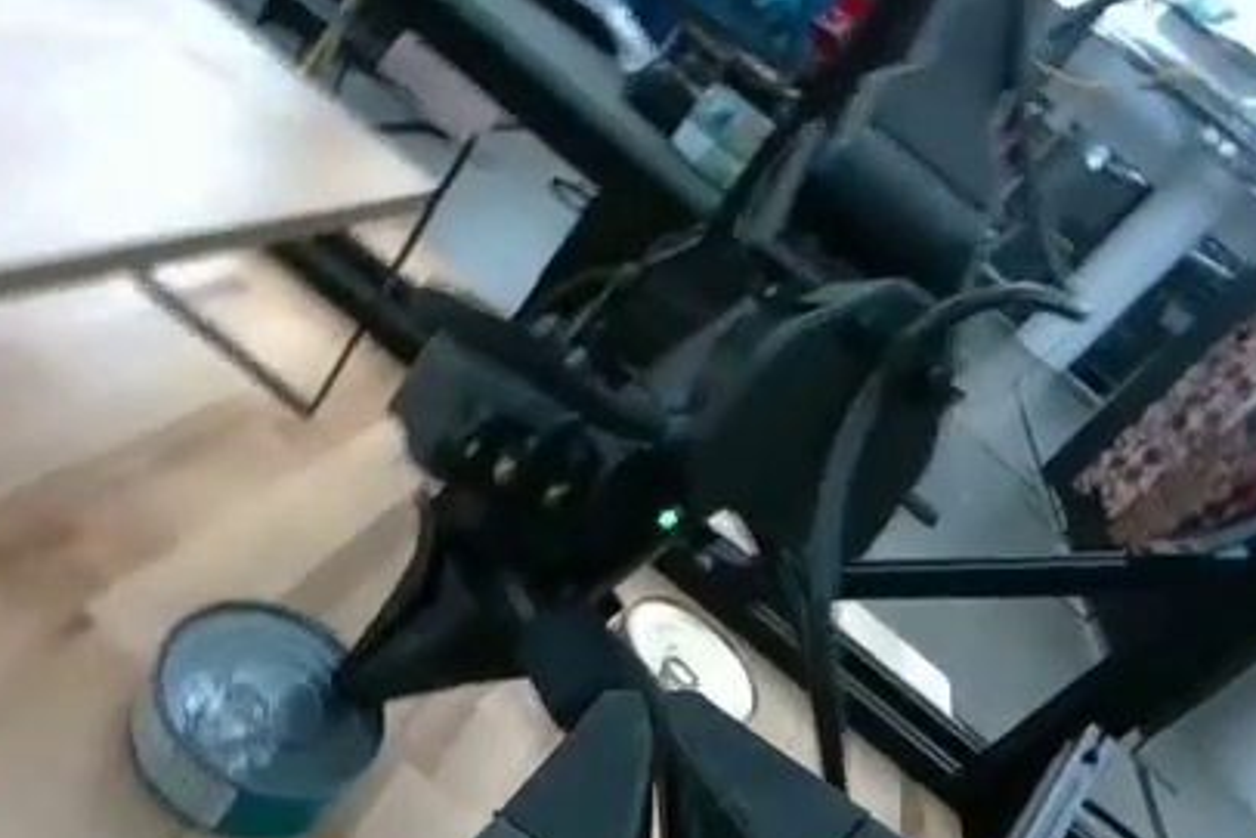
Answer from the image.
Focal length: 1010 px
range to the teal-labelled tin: 0.338 m
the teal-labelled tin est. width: 0.081 m
